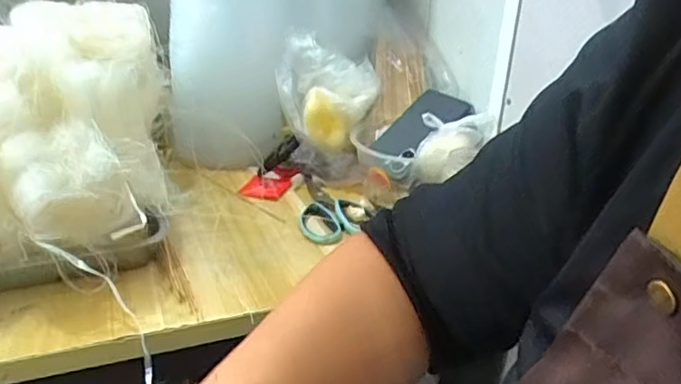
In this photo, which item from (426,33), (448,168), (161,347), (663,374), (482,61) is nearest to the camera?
(663,374)

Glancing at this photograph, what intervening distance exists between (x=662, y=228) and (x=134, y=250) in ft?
1.736

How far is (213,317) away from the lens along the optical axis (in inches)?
22.57

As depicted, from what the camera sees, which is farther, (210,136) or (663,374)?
(210,136)

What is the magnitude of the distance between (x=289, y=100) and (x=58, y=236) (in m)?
0.385

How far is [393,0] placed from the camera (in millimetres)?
887

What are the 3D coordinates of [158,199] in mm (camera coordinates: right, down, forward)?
(-198, 8, 631)

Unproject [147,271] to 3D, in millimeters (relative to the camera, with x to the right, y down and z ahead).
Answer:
(-214, 88, 645)

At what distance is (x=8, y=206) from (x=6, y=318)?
11.0 cm

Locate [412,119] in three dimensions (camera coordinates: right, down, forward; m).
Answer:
(0.099, -0.100, 0.801)

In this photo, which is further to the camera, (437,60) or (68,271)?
(437,60)

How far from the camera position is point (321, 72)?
78.6 centimetres

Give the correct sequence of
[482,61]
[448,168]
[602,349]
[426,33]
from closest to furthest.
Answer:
[602,349], [448,168], [482,61], [426,33]

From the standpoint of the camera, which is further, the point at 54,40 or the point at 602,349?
the point at 54,40

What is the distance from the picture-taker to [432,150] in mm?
748

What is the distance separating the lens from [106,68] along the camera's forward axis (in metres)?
0.613

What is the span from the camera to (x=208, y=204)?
722 mm

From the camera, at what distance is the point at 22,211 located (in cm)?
54.0

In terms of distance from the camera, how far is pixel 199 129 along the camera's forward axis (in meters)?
0.782

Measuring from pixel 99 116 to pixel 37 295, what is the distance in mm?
229

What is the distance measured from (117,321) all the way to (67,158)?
161 millimetres

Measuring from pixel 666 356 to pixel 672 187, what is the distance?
2.38 inches

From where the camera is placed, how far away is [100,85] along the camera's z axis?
64.6cm
